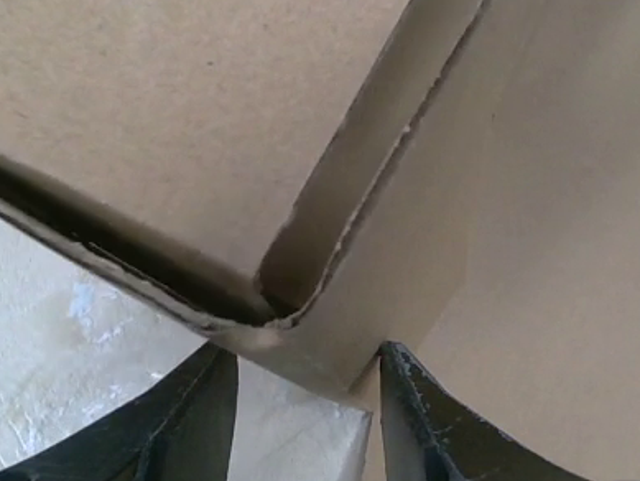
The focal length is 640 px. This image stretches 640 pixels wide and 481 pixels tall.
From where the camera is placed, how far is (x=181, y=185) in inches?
2.43

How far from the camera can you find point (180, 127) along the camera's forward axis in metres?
0.063

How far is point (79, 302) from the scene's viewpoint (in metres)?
0.239

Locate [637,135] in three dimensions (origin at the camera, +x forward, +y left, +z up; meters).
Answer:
(0.265, -0.134, 0.044)

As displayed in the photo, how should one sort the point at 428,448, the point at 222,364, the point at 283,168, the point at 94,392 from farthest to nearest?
1. the point at 94,392
2. the point at 222,364
3. the point at 428,448
4. the point at 283,168

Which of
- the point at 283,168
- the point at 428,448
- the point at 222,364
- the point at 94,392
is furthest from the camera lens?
the point at 94,392

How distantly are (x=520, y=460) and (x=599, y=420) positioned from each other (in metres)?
0.188

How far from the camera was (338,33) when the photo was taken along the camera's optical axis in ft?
0.210

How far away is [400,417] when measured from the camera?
0.335 feet

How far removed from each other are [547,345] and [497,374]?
0.076 ft

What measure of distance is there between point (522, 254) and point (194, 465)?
0.183m

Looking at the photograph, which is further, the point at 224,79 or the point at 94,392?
the point at 94,392

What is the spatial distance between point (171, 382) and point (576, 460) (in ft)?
0.608

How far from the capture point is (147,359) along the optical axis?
0.775 ft

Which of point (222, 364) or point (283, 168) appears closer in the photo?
point (283, 168)

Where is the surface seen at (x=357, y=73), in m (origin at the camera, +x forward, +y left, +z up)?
(0.063, -0.004, 0.016)

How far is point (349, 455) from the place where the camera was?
234 millimetres

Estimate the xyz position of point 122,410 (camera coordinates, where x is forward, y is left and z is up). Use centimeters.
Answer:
(10.0, 3.1, -2.6)

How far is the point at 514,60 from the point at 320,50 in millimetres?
226

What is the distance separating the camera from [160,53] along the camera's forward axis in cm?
6.6

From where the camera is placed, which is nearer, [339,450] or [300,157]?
[300,157]

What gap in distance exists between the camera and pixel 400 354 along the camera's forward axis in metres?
0.129

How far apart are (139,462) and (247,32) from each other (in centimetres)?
5.3
